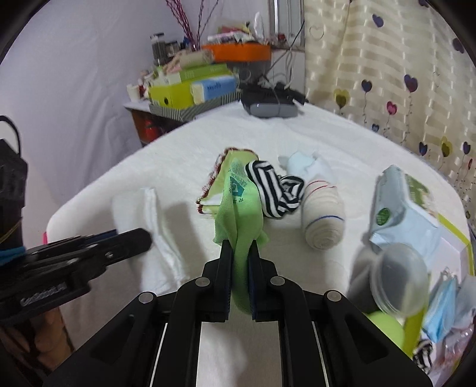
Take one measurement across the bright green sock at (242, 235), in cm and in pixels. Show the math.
Real span ≈ 3.3 cm
Edge pixels: (214, 241), (263, 232)
Apparent span = √((263 − 214)² + (241 − 232)²) = 50 px
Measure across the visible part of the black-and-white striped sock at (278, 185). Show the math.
Real span ≈ 6.0 cm
Edge pixels: (268, 162), (290, 212)
Apparent span = √((290 − 268)² + (212 − 162)²) = 55 px
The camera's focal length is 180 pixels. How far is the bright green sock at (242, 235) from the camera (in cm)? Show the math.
Depth = focal length × real span / apparent span = 180 × 3.3 / 50 = 11.9 cm
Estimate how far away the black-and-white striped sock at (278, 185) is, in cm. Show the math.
Depth = focal length × real span / apparent span = 180 × 6.0 / 55 = 19.6 cm
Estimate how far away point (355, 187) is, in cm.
24.4
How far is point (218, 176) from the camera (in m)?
0.218
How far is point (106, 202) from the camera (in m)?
0.244
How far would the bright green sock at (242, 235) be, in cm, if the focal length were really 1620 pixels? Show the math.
Depth = focal length × real span / apparent span = 1620 × 3.3 / 50 = 106.9 cm
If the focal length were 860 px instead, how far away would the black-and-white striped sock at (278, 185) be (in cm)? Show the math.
Depth = focal length × real span / apparent span = 860 × 6.0 / 55 = 93.8 cm
